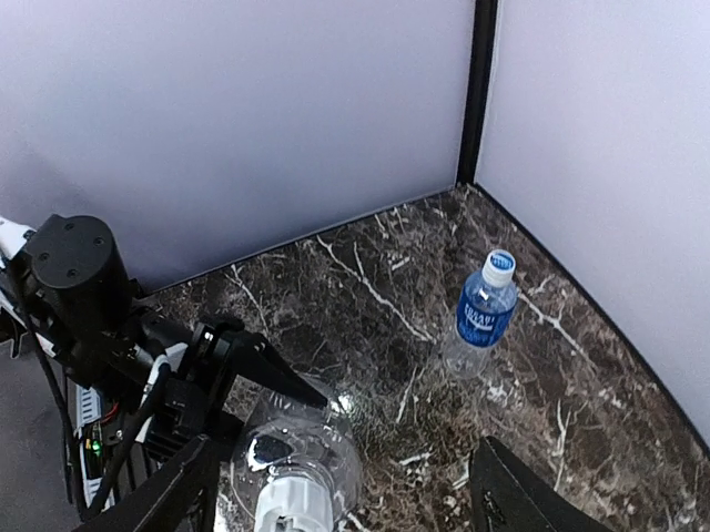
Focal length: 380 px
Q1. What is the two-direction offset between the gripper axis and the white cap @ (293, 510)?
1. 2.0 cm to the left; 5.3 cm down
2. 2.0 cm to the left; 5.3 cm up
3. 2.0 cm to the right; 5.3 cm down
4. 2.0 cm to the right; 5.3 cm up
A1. 1

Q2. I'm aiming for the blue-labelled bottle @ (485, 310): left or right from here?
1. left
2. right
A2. 2

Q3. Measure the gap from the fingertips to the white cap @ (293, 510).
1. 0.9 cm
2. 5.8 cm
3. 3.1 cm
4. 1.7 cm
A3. 2

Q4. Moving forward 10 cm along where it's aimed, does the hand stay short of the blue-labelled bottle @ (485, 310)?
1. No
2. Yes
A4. 2

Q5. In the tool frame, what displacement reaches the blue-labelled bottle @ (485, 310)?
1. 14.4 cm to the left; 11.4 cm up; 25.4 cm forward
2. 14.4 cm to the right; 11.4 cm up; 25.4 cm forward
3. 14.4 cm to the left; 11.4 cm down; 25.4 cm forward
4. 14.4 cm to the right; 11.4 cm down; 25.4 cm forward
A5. 4

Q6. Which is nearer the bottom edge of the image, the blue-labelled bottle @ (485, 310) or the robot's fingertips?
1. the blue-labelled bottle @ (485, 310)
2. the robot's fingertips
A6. 2

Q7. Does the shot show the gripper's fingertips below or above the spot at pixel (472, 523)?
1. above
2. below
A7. 1

